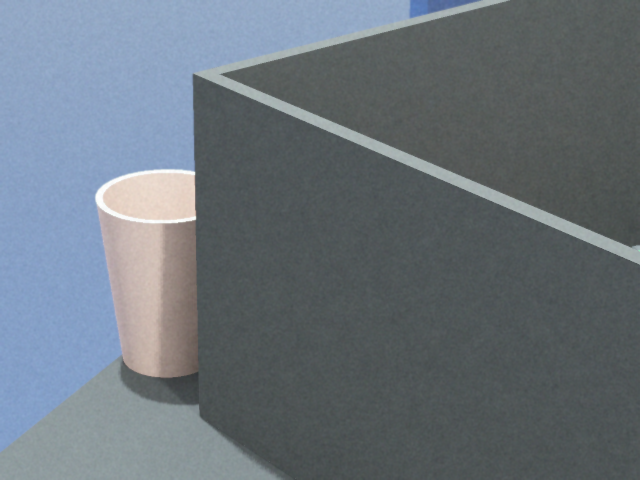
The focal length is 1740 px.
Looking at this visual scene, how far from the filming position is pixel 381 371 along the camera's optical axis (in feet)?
2.302

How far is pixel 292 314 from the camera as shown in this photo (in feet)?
2.425

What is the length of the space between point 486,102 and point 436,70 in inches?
1.71

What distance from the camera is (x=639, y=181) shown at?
0.975 meters

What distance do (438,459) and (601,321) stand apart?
11.8 centimetres

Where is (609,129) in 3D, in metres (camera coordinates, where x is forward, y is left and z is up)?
(0.941, -0.157, 0.060)

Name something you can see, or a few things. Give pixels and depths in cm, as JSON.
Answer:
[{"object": "cup", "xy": [153, 269], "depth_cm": 82.3}]

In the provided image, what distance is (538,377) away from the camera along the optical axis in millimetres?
630

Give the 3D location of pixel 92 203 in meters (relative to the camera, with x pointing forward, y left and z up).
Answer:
(3.294, 0.431, 0.069)

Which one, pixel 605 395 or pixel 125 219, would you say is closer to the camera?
pixel 605 395

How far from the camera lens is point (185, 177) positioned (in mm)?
866

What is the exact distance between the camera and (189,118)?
3719mm

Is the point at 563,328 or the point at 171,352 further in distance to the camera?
the point at 171,352

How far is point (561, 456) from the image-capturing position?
632 mm

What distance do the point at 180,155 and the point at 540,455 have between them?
2.916 m

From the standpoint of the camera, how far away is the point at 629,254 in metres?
0.584

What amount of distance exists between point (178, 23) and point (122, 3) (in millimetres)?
229

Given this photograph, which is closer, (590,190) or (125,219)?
(125,219)
